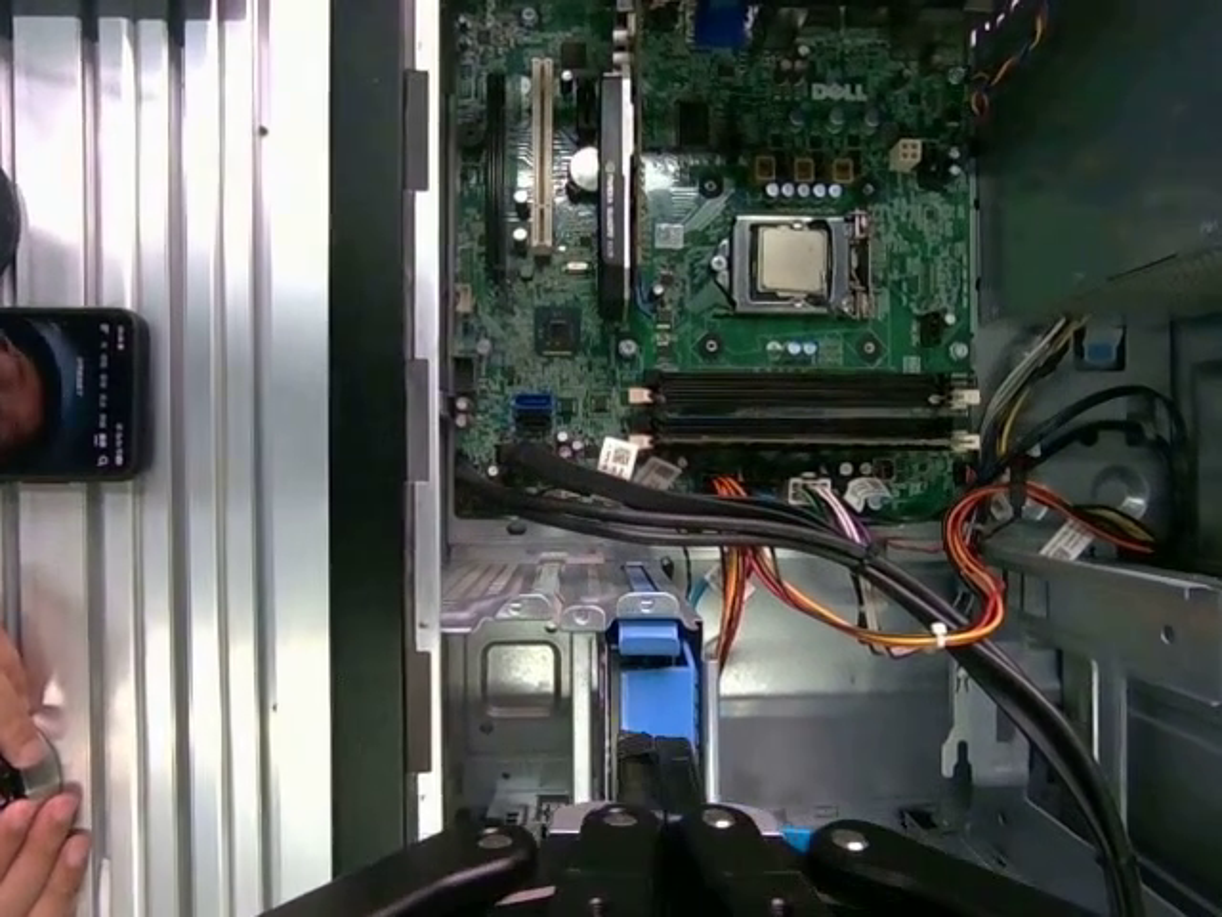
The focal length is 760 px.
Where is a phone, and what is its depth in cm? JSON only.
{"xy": [77, 394], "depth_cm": 34.2}
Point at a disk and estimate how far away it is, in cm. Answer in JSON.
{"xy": [659, 719], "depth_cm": 20.9}
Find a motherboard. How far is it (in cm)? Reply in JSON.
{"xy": [726, 249], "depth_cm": 35.1}
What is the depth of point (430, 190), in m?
0.199
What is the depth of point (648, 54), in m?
0.352
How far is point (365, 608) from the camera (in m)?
0.190
